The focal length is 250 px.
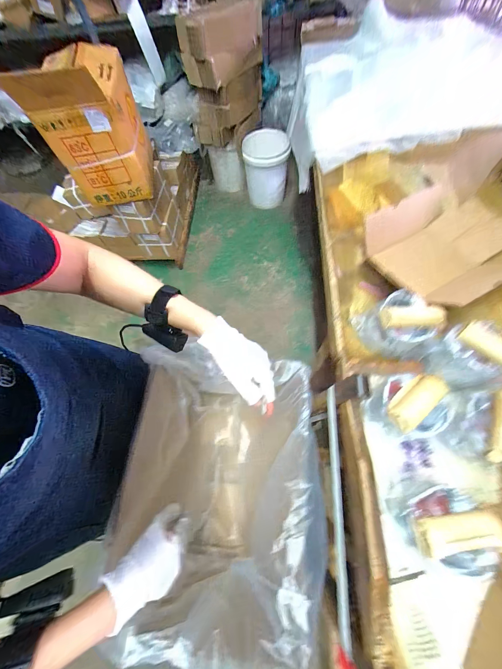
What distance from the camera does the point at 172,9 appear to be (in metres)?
1.224

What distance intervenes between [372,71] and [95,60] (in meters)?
1.067

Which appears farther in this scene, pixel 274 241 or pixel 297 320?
pixel 274 241

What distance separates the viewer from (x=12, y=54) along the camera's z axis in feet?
4.990

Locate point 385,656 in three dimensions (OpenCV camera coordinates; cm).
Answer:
(14.1, 33.7, 25.8)

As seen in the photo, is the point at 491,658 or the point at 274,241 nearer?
the point at 491,658

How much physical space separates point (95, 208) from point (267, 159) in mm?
1031

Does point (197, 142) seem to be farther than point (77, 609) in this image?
Yes

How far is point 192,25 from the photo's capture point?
1.004 metres

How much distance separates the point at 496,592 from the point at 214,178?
2185 millimetres

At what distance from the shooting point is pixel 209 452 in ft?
2.392

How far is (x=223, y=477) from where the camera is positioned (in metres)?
0.734

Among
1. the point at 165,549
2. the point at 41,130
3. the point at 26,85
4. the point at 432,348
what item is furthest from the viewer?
the point at 41,130

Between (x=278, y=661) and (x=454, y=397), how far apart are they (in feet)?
1.570

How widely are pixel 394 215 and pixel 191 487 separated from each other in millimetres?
832

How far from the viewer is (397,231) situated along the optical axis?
585 millimetres

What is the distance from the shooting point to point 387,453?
41.9 cm

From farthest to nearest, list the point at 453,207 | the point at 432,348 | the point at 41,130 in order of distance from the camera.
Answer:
the point at 41,130 → the point at 453,207 → the point at 432,348

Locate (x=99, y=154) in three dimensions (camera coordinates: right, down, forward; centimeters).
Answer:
(-58.1, -69.0, 94.8)

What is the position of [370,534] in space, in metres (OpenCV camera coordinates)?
(0.139, 0.232, 0.287)

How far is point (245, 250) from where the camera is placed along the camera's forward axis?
1655 millimetres

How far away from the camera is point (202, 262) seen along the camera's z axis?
1.652m

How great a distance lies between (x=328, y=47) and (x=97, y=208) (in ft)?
4.444
